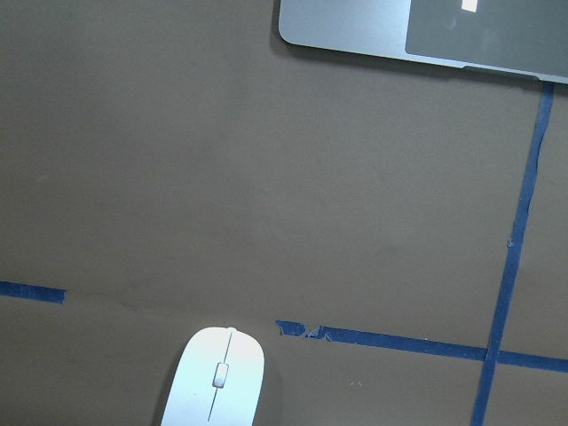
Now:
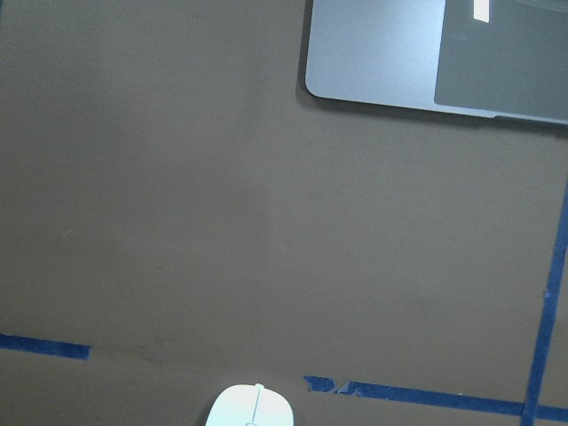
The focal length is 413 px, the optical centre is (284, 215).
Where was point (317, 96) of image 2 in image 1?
[290, 43]
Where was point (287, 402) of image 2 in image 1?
[259, 344]
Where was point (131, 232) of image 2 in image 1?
[105, 178]
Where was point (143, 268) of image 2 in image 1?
[116, 213]
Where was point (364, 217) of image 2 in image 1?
[335, 166]
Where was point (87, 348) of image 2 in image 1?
[62, 292]
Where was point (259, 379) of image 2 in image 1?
[232, 322]
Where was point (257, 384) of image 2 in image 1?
[230, 327]
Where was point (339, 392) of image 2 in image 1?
[309, 336]
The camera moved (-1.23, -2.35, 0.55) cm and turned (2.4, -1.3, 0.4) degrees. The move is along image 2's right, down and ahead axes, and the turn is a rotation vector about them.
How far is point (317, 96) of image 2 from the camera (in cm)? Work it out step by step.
Same point in image 1: (290, 43)
Lens distortion: small
Corrected for the turn = (290, 43) rotated by (-2.4, 1.3, -0.4) degrees = (298, 63)
Parallax in y = 63 - 96 = -33 px
Pixels from centre = 63 - 215 = -152 px
Depth = (focal length · move down - pixels from centre · move ahead) / parallax = (413 · (-2.35) - (-152) · 0.55) / (-33) = (-970.55 - (-83.6)) / (-33) = -886.95 / (-33) = 26.9 cm
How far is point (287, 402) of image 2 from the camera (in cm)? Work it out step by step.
Same point in image 1: (259, 344)
Lens distortion: small
Corrected for the turn = (259, 344) rotated by (-2.4, 1.3, -0.4) degrees = (269, 363)
Parallax in y = 363 - 402 = -39 px
Pixels from centre = 363 - 215 = 148 px
Depth = (focal length · move down - pixels from centre · move ahead) / parallax = (413 · (-2.35) - 148 · 0.55) / (-39) = (-970.55 - 81.4) / (-39) = -1051.95 / (-39) = 27.0 cm
